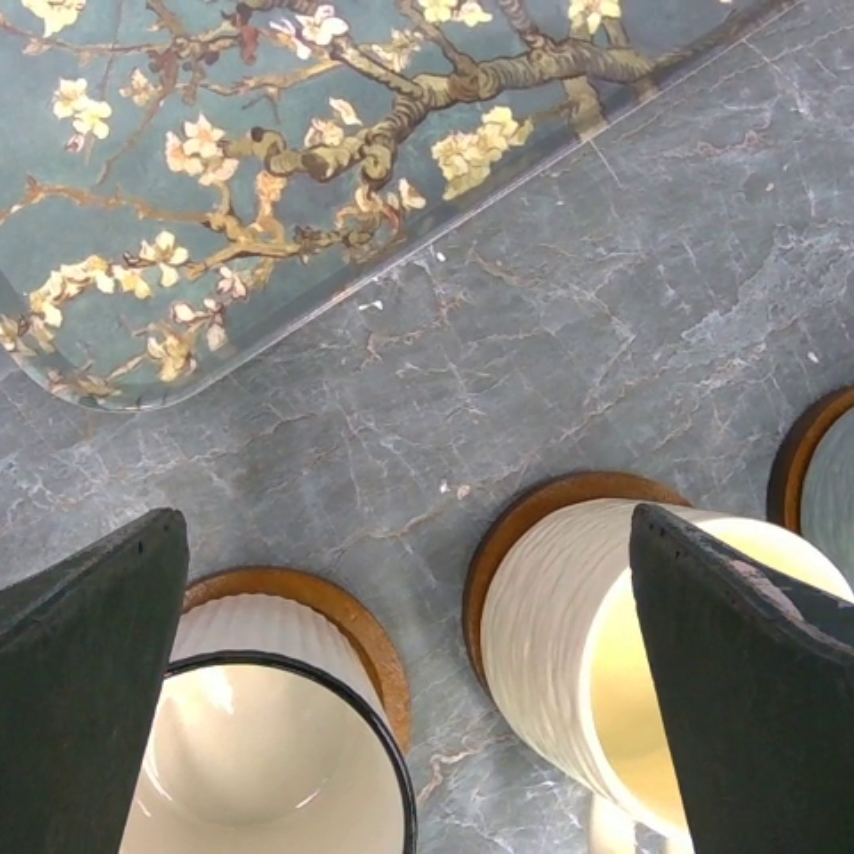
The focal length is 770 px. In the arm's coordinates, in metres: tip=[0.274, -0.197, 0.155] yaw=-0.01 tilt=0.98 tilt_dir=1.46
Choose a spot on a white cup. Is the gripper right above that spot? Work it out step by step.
White cup: at (273, 769)
Going straight down, the gripper lands at: (351, 511)
Offset right in the picture ≈ -0.029 m
Offset up in the picture ≈ -0.090 m
Picture right, in the arm's axes = (cos(yaw), sin(yaw)) = (cos(-0.01), sin(-0.01)) = (1.000, -0.010)
Picture up, in the arm's axes = (-sin(yaw), cos(yaw)) = (0.010, 1.000)
Move = offset right × picture right + offset up × picture up = -0.029 × (1.000, -0.010) + (-0.090) × (0.010, 1.000) = (-0.030, -0.090) m
Goal = tip + move = (0.274, -0.197) + (-0.030, -0.090) = (0.244, -0.287) m
Distance to move = √((-0.030)² + (-0.090)²) = 0.095 m
Lined up (within 0.02 m)? 0.095 ≥ 0.02, so no
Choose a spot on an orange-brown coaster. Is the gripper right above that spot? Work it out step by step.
Orange-brown coaster: at (283, 582)
Going straight down, the gripper lands at: (351, 511)
Offset right in the picture ≈ -0.026 m
Offset up in the picture ≈ -0.025 m
Picture right, in the arm's axes = (cos(yaw), sin(yaw)) = (cos(-0.01), sin(-0.01)) = (1.000, -0.010)
Picture up, in the arm's axes = (-sin(yaw), cos(yaw)) = (0.010, 1.000)
Move = offset right × picture right + offset up × picture up = -0.026 × (1.000, -0.010) + (-0.025) × (0.010, 1.000) = (-0.026, -0.025) m
Goal = tip + move = (0.274, -0.197) + (-0.026, -0.025) = (0.248, -0.222) m
Distance to move = √((-0.026)² + (-0.025)²) = 0.036 m
Lined up (within 0.02 m)? 0.036 ≥ 0.02, so no
